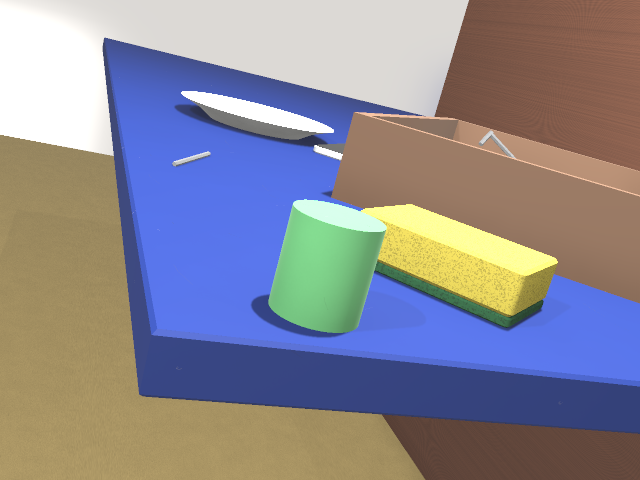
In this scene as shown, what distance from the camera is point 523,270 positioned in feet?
1.243

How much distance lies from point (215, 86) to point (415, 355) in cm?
110.6

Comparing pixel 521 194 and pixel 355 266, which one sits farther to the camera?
pixel 521 194

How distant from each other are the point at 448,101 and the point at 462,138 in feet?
4.314

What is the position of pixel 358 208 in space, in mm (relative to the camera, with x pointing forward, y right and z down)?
(592, 32, -26)

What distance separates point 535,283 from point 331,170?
37.4 centimetres

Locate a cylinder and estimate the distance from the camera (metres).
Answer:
[326, 266], 0.306 metres

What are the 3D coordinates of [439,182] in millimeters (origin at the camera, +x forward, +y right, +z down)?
(568, 96, -46)

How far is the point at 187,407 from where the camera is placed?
201.8 cm

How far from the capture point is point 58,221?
10.741 feet

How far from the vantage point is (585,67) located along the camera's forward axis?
161.4cm

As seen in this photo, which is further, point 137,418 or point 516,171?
point 137,418

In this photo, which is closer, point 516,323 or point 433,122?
point 516,323

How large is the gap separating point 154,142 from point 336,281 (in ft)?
1.258

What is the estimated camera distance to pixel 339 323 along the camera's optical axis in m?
0.316

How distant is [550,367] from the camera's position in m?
0.345

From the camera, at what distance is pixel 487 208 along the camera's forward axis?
556mm

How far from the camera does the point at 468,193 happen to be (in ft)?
1.839
